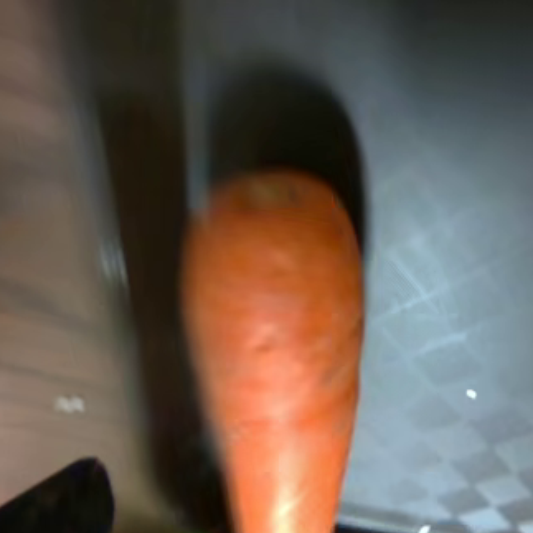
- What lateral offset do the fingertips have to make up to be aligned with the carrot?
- 8 millimeters to the left
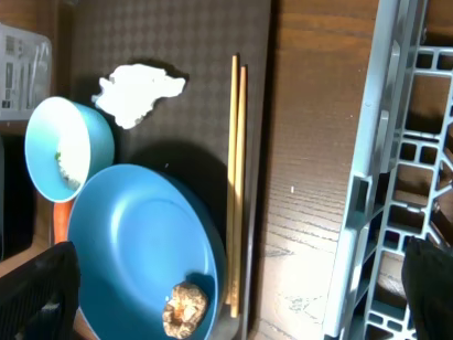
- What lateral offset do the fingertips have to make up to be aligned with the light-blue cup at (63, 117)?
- 219 millimeters to the left
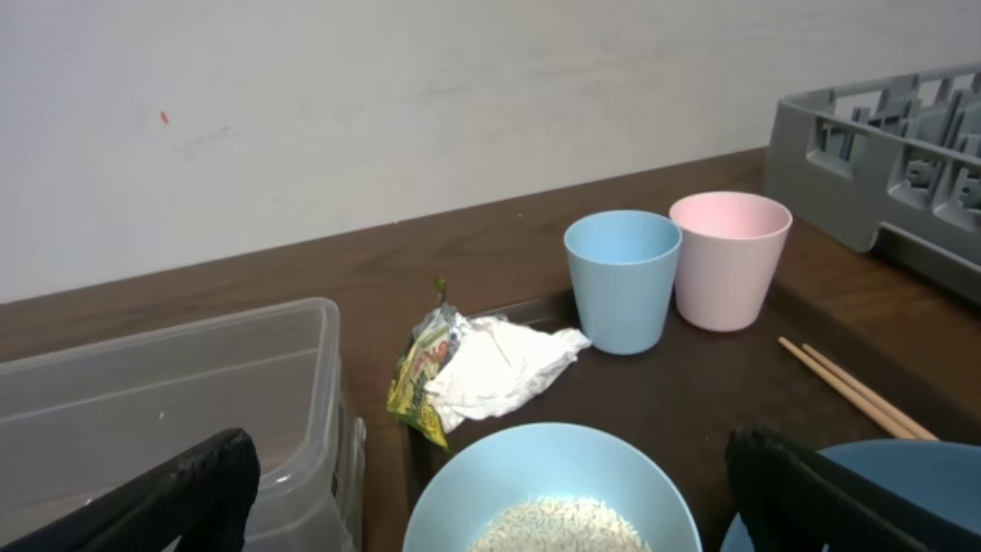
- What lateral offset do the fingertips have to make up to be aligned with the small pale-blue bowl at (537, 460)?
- 22 millimeters to the right
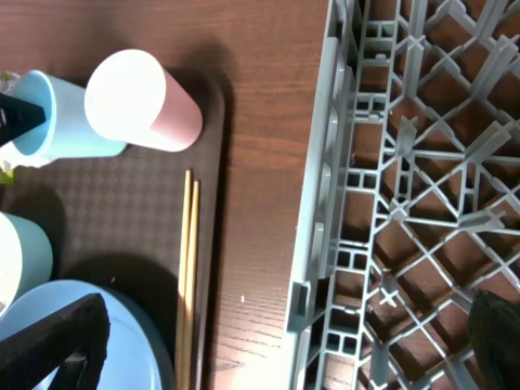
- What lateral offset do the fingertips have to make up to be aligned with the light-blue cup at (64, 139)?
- 199 millimeters to the left
